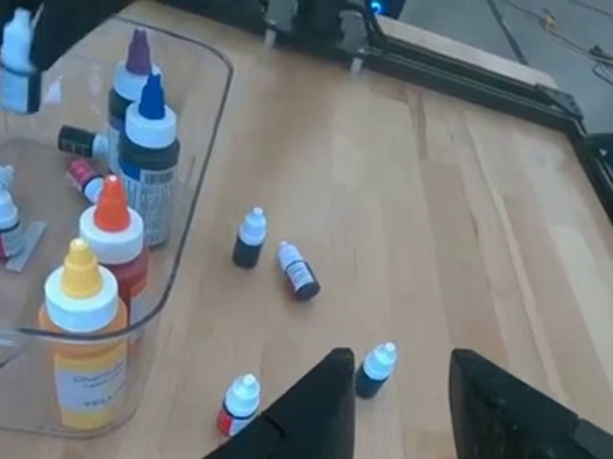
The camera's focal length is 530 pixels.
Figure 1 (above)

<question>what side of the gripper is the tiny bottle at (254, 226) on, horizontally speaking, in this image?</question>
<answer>Left</answer>
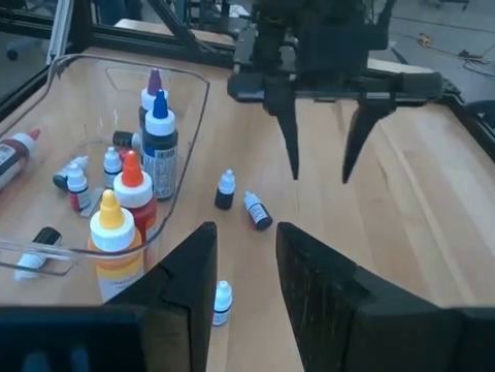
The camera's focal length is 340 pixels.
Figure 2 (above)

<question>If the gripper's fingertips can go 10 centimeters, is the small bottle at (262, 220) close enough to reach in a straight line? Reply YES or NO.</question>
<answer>NO</answer>
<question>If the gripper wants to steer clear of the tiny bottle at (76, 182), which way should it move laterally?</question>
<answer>Right</answer>
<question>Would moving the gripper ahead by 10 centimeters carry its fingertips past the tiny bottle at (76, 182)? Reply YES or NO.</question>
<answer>NO</answer>
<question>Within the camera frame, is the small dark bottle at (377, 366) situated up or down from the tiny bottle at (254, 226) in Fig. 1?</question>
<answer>Down</answer>
